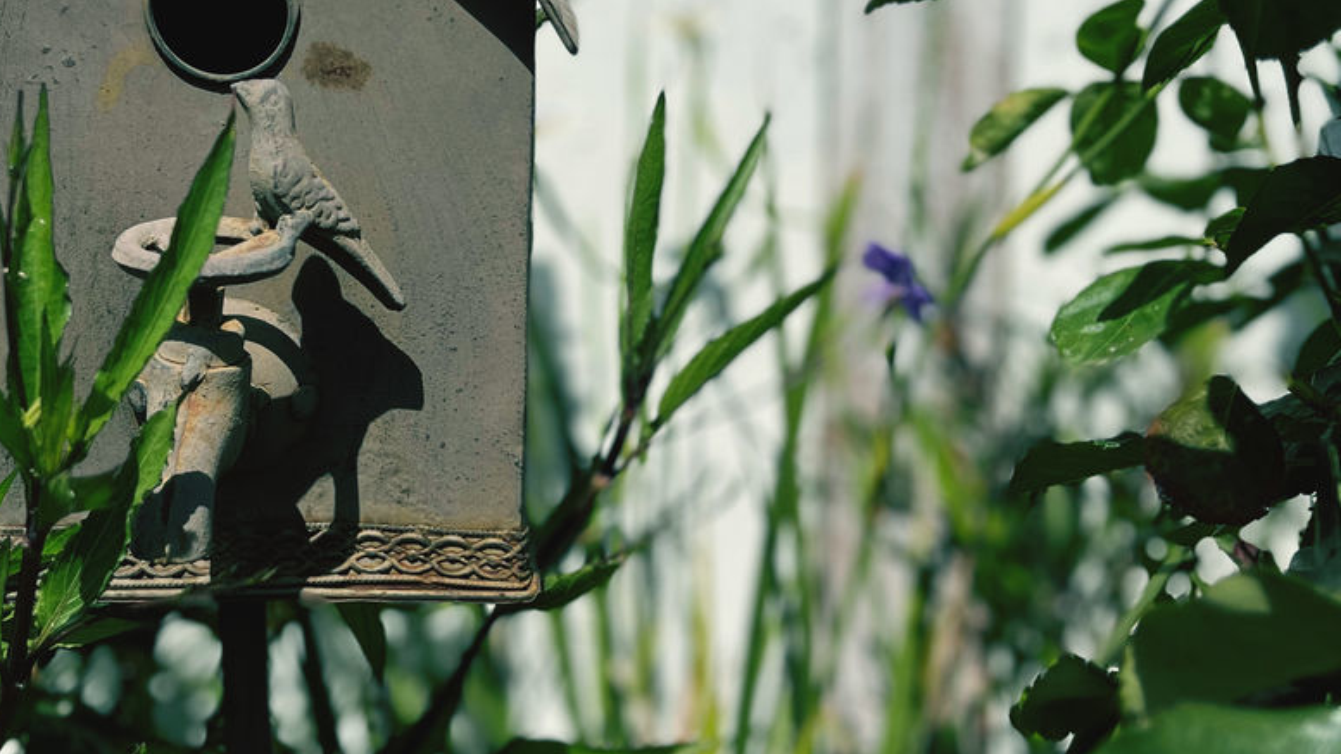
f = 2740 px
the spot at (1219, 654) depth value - 48.1 centimetres
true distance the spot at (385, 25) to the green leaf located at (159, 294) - 17.7 centimetres
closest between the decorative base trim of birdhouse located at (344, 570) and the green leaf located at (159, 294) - the green leaf
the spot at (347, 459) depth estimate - 70.1 centimetres
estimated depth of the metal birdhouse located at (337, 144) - 70.1 centimetres
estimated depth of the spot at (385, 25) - 70.1 centimetres
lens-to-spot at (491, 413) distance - 70.7 centimetres
